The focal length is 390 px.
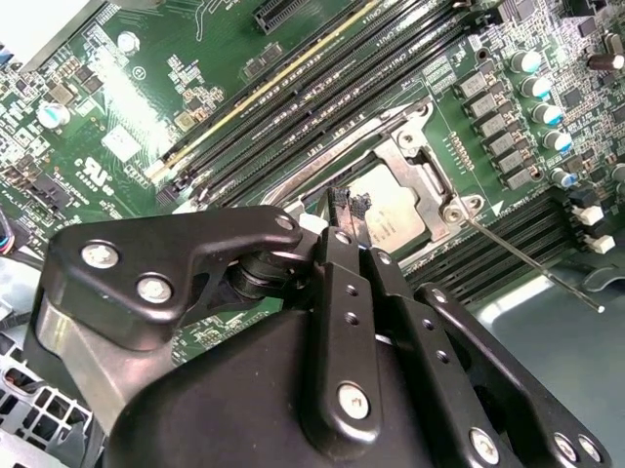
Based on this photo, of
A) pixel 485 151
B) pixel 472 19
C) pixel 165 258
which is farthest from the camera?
pixel 485 151

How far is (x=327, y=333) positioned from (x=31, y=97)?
0.162 m

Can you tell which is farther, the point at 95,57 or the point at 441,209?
the point at 441,209

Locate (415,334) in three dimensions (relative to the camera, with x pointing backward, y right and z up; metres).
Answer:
(-0.091, 0.025, -0.024)

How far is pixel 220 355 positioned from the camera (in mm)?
72

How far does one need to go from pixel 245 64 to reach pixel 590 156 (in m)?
0.166

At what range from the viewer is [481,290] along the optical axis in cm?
21.4

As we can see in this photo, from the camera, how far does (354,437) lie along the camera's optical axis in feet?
0.199

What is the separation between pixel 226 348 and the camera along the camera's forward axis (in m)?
0.075

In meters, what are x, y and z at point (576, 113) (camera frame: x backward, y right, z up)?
(-0.175, 0.121, 0.054)

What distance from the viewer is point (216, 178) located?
0.175m

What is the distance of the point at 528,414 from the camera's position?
86 mm

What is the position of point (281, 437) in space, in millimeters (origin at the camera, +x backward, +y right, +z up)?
(-62, -5, -33)

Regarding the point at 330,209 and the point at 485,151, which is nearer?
the point at 330,209

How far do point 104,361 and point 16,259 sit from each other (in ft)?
0.496

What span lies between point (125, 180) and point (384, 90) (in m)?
0.122

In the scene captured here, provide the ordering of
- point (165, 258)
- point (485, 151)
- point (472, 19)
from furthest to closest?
point (485, 151) → point (472, 19) → point (165, 258)

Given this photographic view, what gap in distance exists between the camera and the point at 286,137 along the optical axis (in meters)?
0.169

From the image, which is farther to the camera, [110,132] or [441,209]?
[441,209]

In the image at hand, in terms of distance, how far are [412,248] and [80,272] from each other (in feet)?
0.525

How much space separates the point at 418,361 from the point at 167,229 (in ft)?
0.211

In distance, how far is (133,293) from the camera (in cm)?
7.0

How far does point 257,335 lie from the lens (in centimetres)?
8.0
